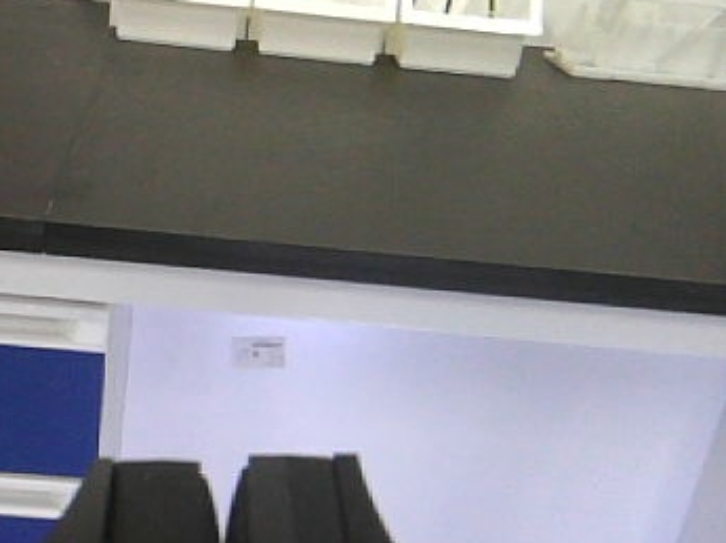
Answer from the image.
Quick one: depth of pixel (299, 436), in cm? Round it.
116 centimeters
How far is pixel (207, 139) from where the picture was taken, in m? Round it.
0.83 meters
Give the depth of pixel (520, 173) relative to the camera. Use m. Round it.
0.87 meters
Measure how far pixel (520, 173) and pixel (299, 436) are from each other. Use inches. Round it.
17 inches
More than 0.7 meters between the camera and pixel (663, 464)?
yep
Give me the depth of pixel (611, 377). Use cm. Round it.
119 centimeters
